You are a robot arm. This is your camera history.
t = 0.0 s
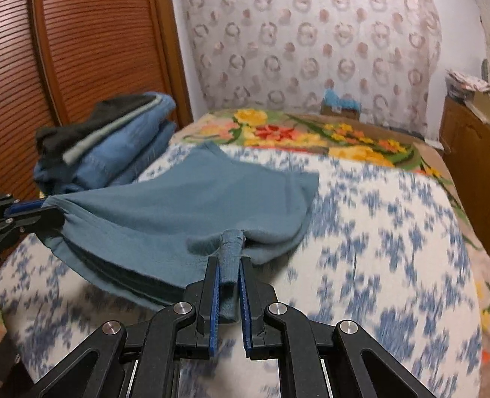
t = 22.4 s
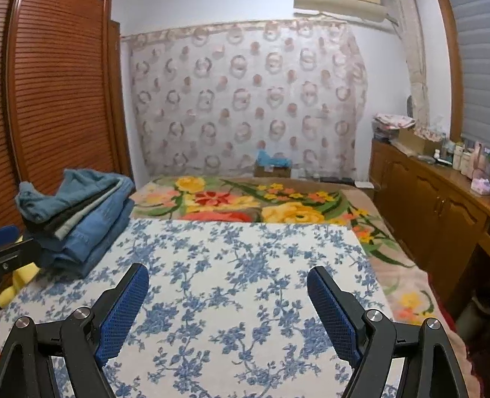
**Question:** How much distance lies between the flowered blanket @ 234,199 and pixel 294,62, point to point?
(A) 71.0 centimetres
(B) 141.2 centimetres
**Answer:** (B)

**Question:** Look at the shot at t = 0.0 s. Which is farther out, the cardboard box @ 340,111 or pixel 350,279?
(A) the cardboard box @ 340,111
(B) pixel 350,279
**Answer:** (A)

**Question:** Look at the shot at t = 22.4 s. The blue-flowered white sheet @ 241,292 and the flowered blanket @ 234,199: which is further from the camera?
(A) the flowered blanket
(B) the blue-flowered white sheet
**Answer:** (A)

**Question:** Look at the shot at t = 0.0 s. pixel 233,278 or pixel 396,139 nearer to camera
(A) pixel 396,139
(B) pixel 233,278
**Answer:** (B)

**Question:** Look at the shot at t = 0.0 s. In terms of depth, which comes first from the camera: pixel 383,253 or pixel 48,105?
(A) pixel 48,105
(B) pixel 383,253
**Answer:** (B)

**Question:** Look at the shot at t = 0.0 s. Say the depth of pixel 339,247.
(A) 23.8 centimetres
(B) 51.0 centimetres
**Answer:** (A)

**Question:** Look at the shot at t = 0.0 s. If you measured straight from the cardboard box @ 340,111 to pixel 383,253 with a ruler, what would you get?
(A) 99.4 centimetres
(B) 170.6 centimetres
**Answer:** (B)

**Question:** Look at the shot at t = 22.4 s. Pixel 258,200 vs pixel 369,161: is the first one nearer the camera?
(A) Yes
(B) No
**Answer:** (A)

